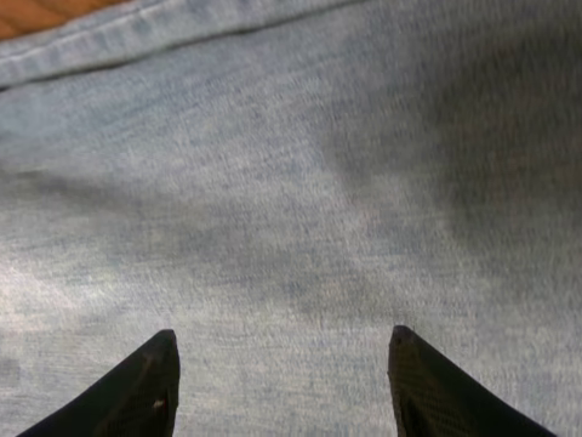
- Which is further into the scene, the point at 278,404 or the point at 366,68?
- The point at 278,404 is more distant.
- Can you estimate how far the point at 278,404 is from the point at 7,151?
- Estimated: 201 mm.
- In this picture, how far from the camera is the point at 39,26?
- Somewhere near 192 mm.
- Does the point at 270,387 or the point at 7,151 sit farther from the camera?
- The point at 7,151 is farther.
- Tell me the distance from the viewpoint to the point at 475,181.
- 134 mm.
